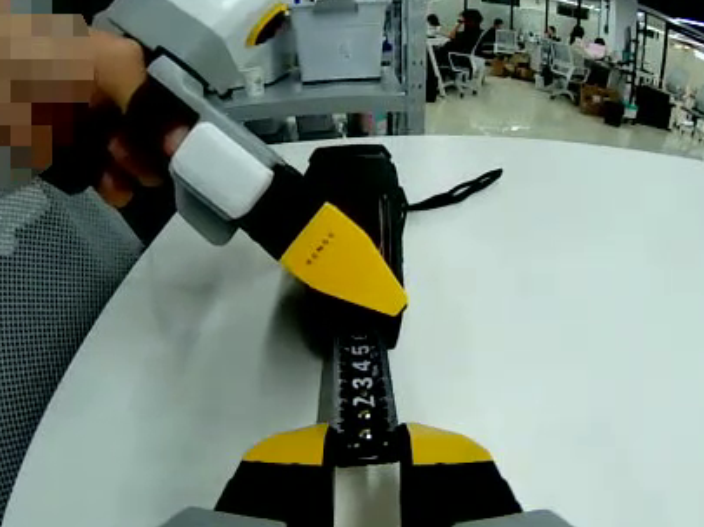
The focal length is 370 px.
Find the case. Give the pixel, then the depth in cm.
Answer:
(369, 183), 16.8 cm

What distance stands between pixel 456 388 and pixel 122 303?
0.221 m

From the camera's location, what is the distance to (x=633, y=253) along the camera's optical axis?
0.756ft

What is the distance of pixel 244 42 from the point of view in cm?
14.8

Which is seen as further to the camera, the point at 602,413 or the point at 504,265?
the point at 504,265

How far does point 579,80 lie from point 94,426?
5440 mm

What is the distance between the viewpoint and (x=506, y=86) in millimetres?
4543

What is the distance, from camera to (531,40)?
442.2cm

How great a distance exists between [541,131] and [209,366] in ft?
11.923

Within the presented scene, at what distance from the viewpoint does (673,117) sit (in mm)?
3427

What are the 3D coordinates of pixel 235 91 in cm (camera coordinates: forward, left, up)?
(102.8, 37.3, 53.8)

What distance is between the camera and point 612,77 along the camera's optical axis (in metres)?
3.445

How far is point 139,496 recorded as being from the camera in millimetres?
117

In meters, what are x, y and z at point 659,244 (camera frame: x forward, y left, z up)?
(0.238, -0.268, 0.015)

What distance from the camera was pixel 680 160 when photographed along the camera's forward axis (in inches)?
16.46

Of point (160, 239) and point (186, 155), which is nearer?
point (186, 155)

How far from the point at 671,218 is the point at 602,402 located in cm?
27.2

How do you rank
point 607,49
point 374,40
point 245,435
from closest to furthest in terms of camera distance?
point 245,435 < point 374,40 < point 607,49
